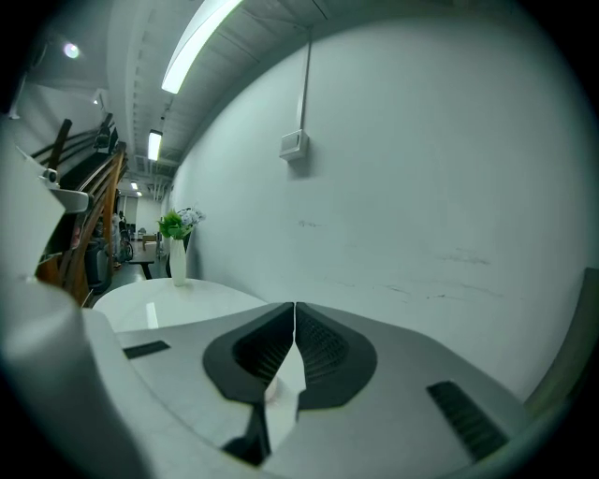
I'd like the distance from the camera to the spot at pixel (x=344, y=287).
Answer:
About 35.8 cm from the camera.
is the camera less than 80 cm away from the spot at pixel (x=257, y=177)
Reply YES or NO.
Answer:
YES
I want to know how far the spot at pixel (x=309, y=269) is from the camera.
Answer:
Looks like 42.5 cm.
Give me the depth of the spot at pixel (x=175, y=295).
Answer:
Maybe 44.0 cm.
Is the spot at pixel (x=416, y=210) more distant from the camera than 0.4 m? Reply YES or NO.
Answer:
NO
